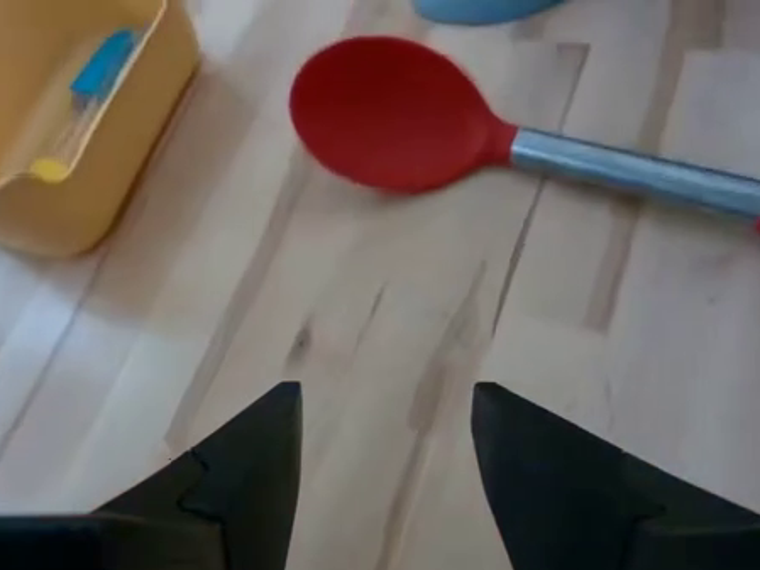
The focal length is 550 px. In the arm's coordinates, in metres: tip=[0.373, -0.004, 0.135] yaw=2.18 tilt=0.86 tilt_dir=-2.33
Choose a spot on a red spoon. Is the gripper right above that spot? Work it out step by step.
Red spoon: at (398, 126)
Spot straight below the gripper: (438, 503)
Gap right in the image ≈ -0.002 m
Gap up in the image ≈ 0.168 m
Image right, in the arm's axes = (cos(yaw), sin(yaw)) = (cos(2.18), sin(2.18)) = (-0.572, 0.820)
Image up, in the arm's axes = (-sin(yaw), cos(yaw)) = (-0.820, -0.572)
Move = gap right × image right + gap up × image up = -0.002 × (-0.572, 0.820) + 0.168 × (-0.820, -0.572) = (-0.137, -0.098) m
New position = tip + move = (0.373, -0.004) + (-0.137, -0.098) = (0.236, -0.102) m
Length of the move = √((-0.137)² + (-0.098)²) = 0.168 m
Lined up (within 0.02 m)? 0.168 ≥ 0.02, so no
